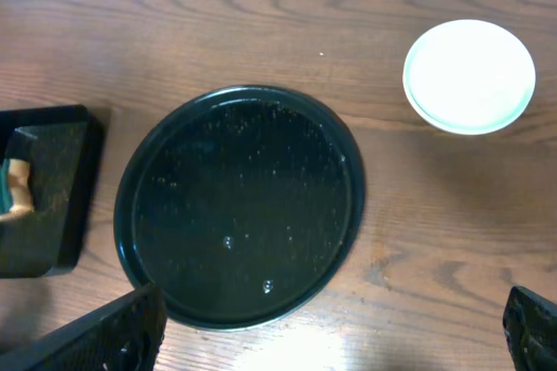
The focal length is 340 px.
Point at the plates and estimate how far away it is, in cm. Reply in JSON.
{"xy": [470, 76], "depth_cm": 51.6}
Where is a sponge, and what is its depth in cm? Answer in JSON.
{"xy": [14, 184], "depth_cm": 52.5}
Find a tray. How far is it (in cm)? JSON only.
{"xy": [240, 201], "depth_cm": 50.2}
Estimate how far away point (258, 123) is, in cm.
53.9
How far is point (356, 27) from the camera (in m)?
0.58
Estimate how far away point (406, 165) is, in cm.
49.7
